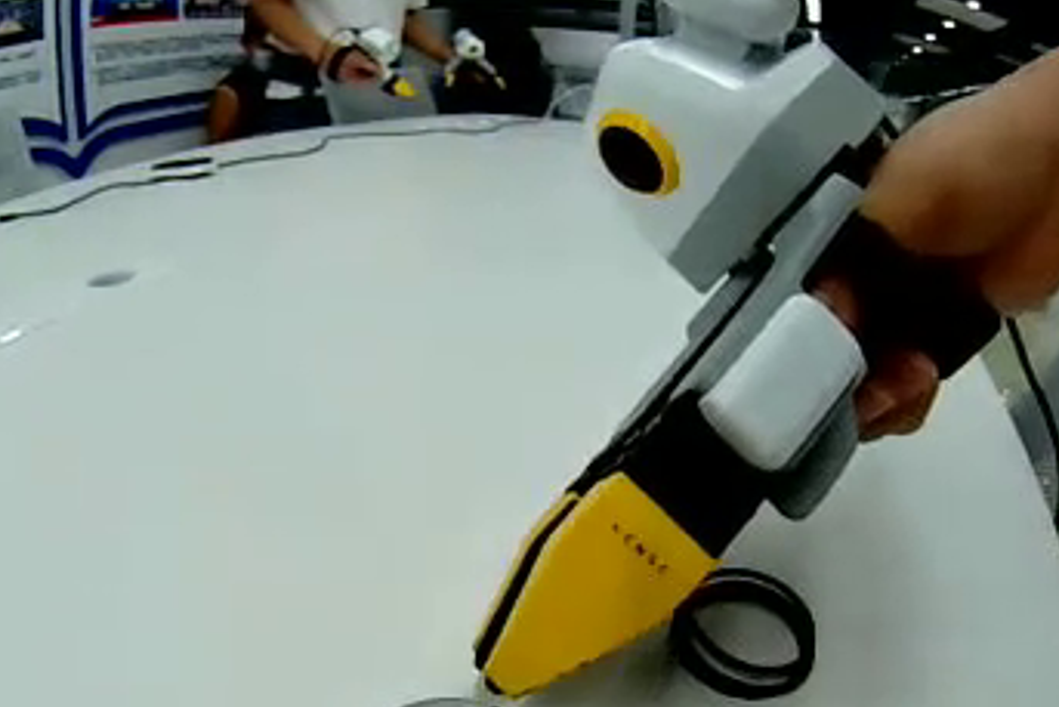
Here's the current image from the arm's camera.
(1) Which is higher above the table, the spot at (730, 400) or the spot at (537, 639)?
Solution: the spot at (730, 400)
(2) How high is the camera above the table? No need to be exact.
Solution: 0.14 metres
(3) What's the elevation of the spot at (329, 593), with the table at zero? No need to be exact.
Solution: 0.00 metres
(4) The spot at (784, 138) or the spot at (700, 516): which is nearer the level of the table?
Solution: the spot at (700, 516)
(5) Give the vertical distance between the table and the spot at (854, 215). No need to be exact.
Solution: 0.12 metres
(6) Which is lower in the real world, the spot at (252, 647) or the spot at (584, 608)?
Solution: the spot at (252, 647)
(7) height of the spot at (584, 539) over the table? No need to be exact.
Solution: 0.06 metres
